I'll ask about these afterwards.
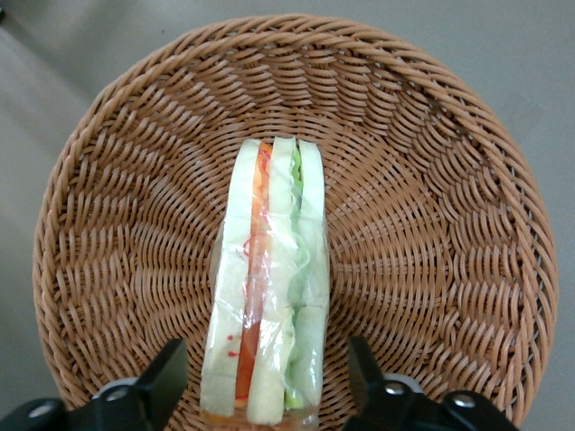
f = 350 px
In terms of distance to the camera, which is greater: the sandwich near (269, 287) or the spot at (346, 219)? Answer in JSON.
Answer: {"answer": "spot at (346, 219)"}
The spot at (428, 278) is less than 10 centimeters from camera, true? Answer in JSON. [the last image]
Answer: {"answer": false}
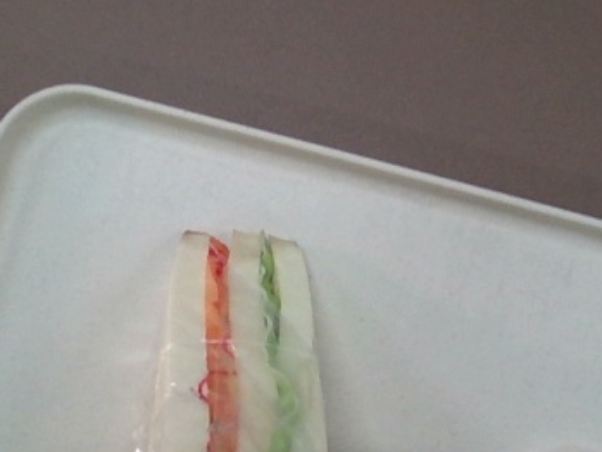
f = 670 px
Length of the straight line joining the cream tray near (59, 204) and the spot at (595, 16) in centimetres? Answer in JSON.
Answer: {"answer_cm": 23.0}
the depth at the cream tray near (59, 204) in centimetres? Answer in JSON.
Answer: {"answer_cm": 26.6}
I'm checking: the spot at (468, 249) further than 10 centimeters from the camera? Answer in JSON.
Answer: {"answer": true}
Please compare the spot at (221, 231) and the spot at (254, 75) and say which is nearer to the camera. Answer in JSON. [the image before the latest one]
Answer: {"answer": "spot at (221, 231)"}
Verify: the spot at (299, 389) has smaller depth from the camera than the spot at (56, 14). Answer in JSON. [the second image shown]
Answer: {"answer": true}
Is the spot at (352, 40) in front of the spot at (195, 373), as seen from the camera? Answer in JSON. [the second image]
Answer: {"answer": false}
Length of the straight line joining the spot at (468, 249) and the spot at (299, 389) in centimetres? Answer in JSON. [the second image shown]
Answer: {"answer_cm": 10.7}
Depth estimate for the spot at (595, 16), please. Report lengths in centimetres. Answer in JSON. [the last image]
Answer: {"answer_cm": 28.5}
